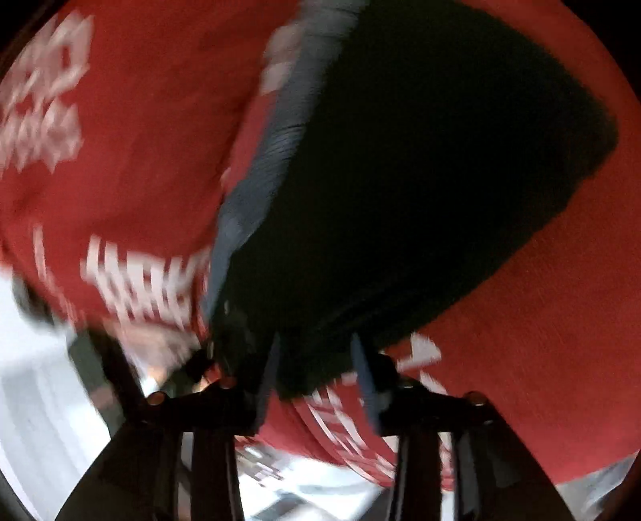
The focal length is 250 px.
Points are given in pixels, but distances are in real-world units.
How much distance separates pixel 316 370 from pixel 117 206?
383 mm

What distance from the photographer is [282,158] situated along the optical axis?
15.7cm

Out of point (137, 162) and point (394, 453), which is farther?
point (137, 162)

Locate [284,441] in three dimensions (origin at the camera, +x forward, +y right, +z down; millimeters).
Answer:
(415, -62, 340)

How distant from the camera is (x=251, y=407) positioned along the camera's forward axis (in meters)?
0.077

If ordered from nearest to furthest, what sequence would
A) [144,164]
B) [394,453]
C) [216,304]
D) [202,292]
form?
[394,453] → [144,164] → [216,304] → [202,292]

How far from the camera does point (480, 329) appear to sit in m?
0.103

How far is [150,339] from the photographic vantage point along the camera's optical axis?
0.645 metres

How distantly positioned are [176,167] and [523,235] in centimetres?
37.0

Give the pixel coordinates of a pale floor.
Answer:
(48, 400)

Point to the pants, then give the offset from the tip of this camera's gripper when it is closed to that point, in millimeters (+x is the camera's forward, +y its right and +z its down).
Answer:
(421, 172), offset (-28, 49, -84)

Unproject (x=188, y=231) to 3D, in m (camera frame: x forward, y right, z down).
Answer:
(0.398, -0.227, -0.074)

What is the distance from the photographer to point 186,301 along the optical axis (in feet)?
2.036

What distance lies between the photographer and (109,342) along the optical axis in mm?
171

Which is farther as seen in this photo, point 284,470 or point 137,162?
point 284,470

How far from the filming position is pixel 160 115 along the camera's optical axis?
0.642ft

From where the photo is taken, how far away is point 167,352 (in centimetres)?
68.5

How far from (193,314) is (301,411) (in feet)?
1.780

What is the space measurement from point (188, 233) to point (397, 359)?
1.305 ft
